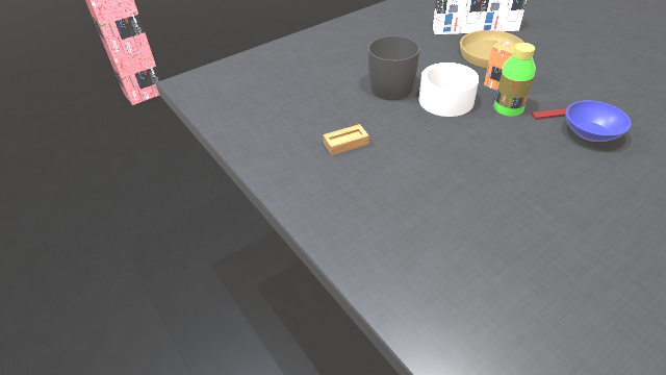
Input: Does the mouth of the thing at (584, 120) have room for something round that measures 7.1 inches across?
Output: No.
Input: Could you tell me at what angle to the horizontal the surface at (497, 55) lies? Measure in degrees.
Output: 90
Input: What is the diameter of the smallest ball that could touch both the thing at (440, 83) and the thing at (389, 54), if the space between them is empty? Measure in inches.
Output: 0.4
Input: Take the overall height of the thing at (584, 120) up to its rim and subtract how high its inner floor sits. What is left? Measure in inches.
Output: 1.1
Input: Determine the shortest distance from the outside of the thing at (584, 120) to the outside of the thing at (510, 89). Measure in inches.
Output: 2.5
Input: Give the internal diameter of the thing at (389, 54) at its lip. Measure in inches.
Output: 3.3
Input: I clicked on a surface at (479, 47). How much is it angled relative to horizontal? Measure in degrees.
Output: 0
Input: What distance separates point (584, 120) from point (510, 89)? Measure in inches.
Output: 5.2
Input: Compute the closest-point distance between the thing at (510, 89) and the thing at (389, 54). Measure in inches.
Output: 5.5
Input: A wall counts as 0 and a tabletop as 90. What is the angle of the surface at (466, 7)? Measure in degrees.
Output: 0
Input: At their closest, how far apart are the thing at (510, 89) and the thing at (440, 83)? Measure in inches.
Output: 1.3
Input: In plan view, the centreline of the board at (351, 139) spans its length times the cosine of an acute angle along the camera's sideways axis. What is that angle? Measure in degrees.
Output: 23
